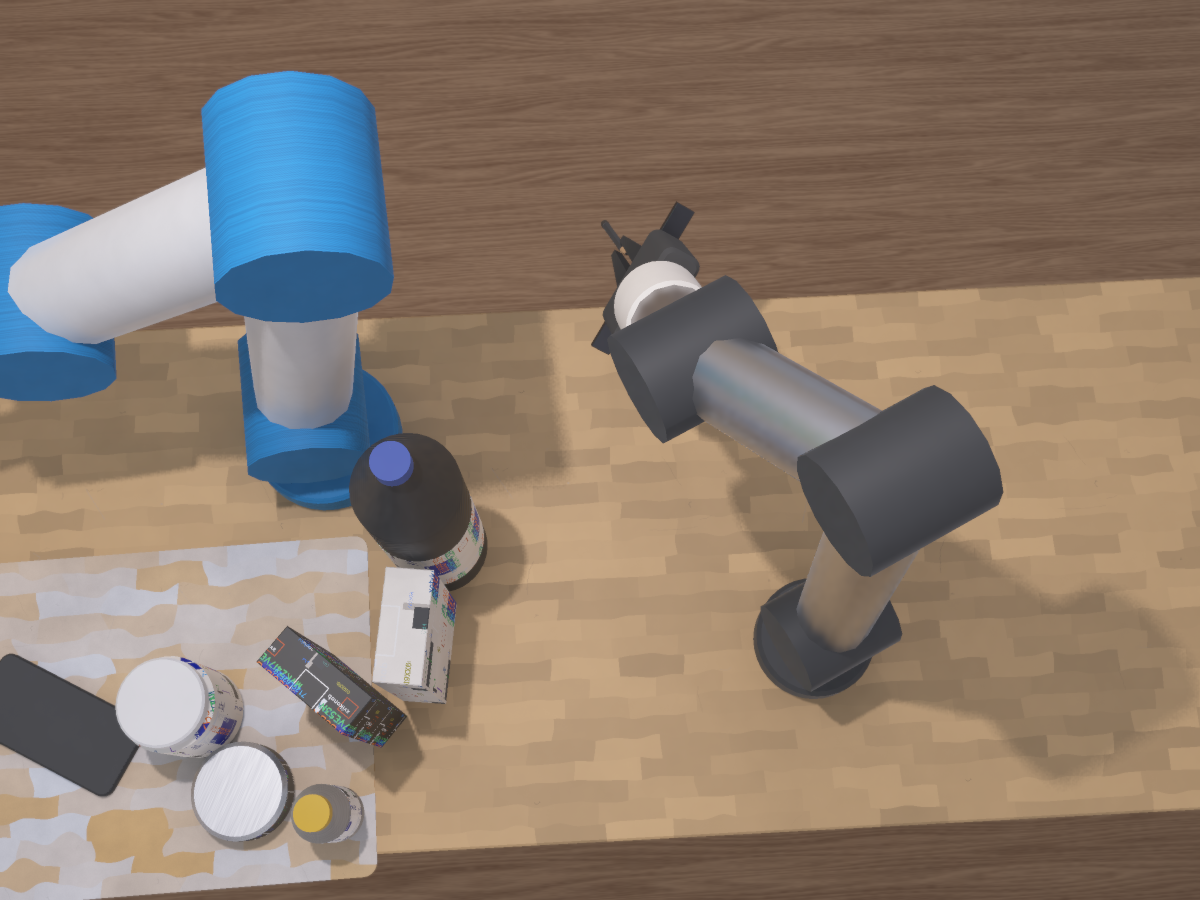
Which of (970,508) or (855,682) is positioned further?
(855,682)

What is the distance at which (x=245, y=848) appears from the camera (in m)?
1.191

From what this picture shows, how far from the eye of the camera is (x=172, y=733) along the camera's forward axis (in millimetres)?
1103

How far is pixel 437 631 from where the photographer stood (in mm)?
1132

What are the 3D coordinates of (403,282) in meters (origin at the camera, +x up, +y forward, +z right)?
(0.277, 2.213, -0.325)

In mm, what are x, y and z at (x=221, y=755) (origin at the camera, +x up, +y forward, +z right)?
(-269, 1178, -333)

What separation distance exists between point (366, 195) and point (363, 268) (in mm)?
44

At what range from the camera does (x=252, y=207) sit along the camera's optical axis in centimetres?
76.6

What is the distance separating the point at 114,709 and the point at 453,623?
31.6 centimetres

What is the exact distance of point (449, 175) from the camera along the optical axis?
226.5 centimetres

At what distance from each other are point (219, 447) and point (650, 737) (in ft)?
1.628

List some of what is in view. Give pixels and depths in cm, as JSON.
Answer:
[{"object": "bottle", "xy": [327, 813], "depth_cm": 109.2}, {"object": "can", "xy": [242, 791], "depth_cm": 117.0}]

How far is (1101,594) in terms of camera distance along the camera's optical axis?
1.249 metres

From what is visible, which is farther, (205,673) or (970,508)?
(205,673)

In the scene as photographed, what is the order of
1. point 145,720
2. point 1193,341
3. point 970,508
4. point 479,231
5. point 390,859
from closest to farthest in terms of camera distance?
point 970,508 < point 145,720 < point 1193,341 < point 390,859 < point 479,231

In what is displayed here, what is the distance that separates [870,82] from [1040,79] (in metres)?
0.294

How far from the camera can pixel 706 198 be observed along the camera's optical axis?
2252 mm

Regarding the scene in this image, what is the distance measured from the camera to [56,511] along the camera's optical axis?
127.6 centimetres
